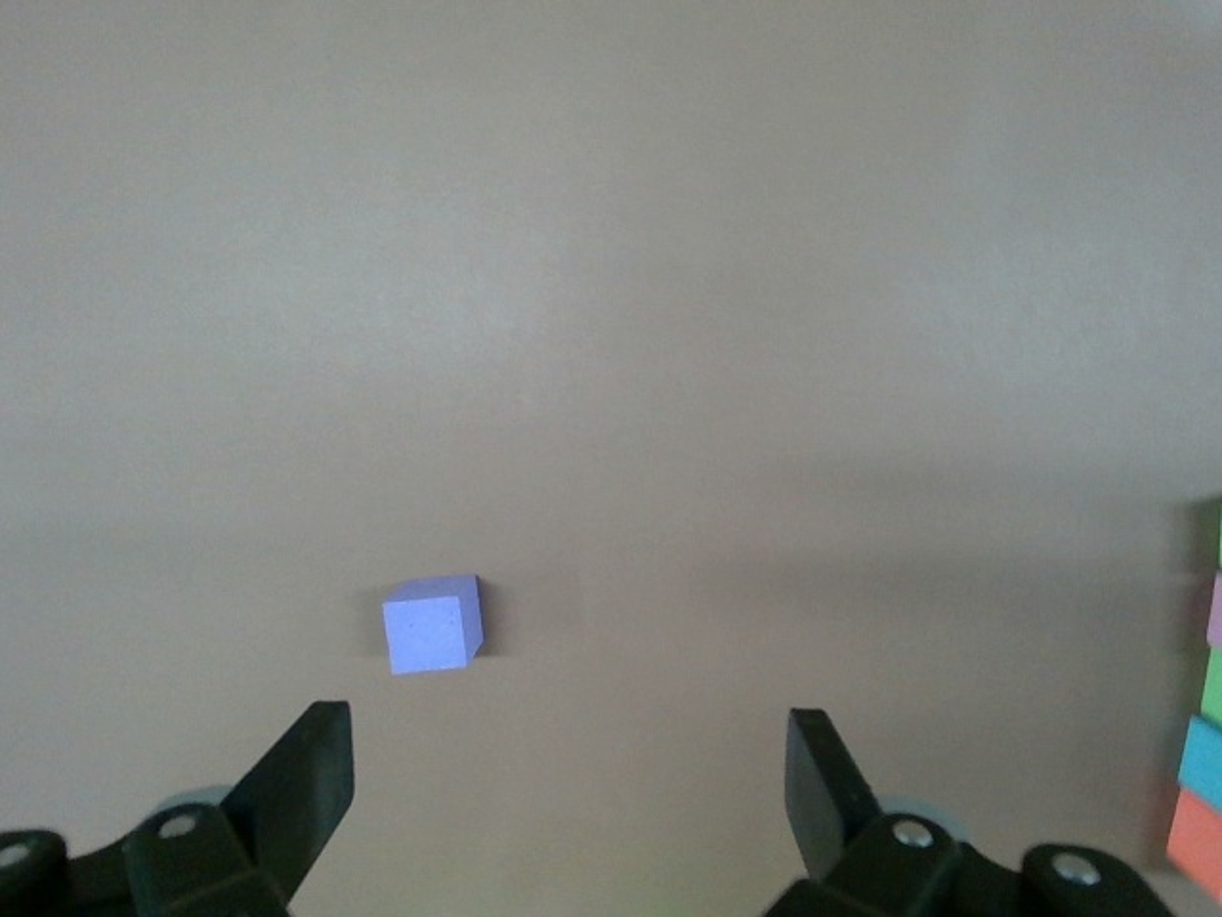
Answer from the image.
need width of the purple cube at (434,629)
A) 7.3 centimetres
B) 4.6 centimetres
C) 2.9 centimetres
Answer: A
